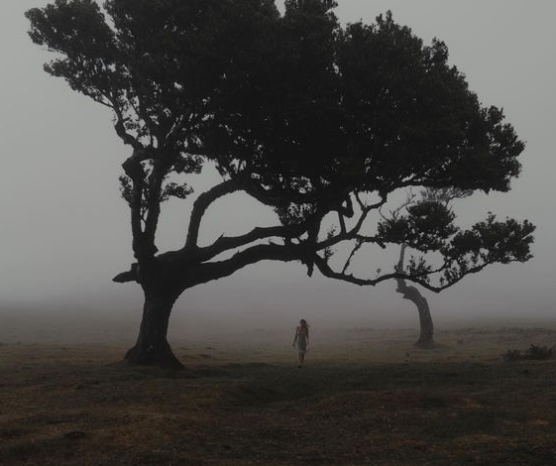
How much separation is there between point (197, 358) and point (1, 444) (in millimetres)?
21310

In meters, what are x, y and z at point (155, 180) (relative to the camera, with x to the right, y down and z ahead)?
(-5.67, -2.40, 25.18)

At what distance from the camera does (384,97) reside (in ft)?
71.8

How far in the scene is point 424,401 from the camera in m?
15.5

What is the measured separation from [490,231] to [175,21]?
16137mm

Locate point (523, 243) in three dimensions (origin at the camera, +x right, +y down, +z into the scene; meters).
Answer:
(10.99, 0.46, 23.64)

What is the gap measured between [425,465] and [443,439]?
2.05 m

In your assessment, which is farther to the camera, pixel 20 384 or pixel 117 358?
pixel 117 358

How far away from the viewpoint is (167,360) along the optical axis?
2475 centimetres

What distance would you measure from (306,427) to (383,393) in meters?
3.83

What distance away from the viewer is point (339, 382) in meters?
21.1

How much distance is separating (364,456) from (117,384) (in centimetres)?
1146

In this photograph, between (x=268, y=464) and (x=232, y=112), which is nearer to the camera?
(x=268, y=464)

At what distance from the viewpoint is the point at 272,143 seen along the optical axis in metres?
23.3

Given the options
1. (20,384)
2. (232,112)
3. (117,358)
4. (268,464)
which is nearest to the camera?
(268,464)

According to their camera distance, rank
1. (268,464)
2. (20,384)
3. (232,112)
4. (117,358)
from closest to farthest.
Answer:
1. (268,464)
2. (20,384)
3. (232,112)
4. (117,358)

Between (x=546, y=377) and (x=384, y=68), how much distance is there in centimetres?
1325

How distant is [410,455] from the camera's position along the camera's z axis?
11.0 meters

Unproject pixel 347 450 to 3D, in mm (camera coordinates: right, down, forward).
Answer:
(1509, 4726, 11541)

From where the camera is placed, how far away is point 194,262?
25.8m

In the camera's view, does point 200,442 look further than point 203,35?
No

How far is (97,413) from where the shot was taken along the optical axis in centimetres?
1489

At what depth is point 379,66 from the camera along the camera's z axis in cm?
2085
